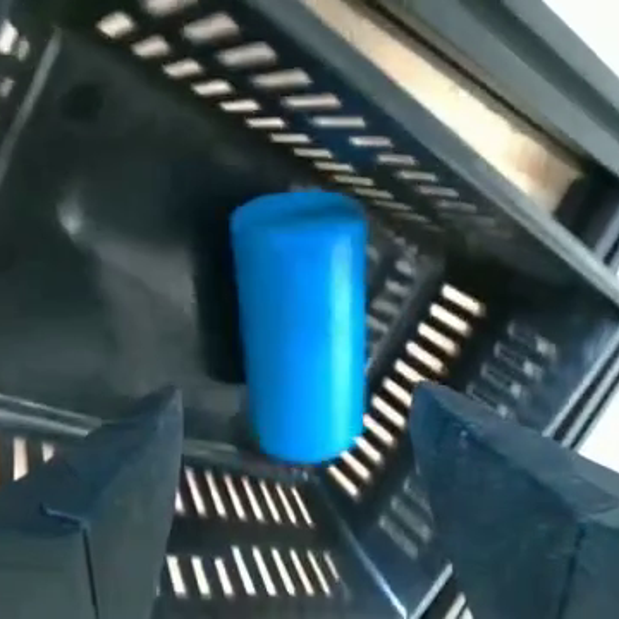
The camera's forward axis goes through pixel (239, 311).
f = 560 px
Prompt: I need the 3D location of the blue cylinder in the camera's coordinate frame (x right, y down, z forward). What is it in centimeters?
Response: (1.3, 0.4, 13.4)

